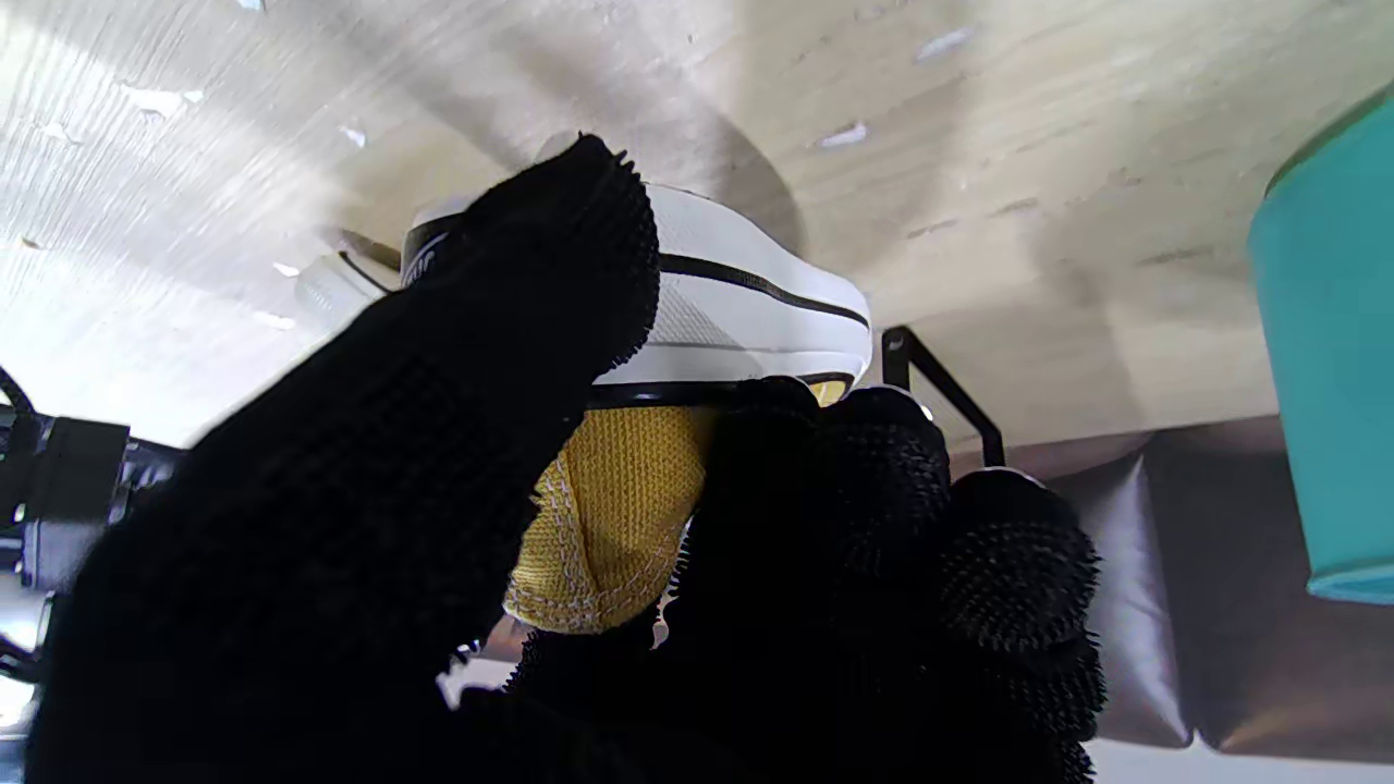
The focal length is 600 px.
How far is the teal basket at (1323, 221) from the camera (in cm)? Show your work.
True size ≈ 15.8 cm
Edge pixels: (1321, 135), (1321, 596)
Size in pixels = 596 - 135 = 461 px
Depth = focal length × true size / size in pixels = 600 × 15.8 / 461 = 20.6 cm
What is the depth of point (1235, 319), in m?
0.305
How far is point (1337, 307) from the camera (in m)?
0.191
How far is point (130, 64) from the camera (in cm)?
22.5
